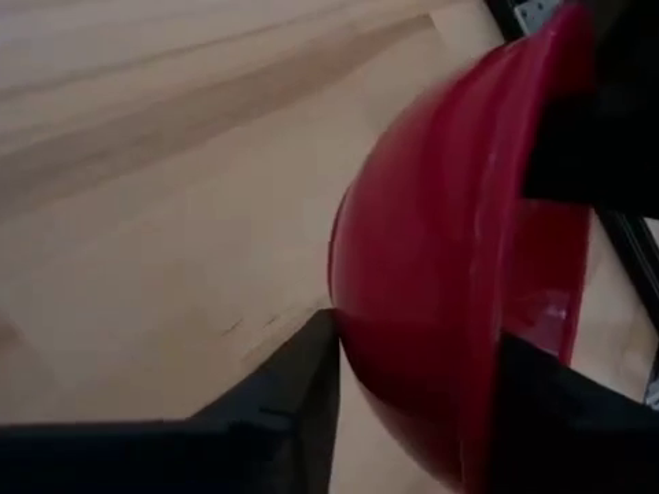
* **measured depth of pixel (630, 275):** 52.0 cm
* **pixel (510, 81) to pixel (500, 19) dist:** 48.0 cm
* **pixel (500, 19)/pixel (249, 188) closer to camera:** pixel (249, 188)
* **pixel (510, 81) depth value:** 7.7 cm
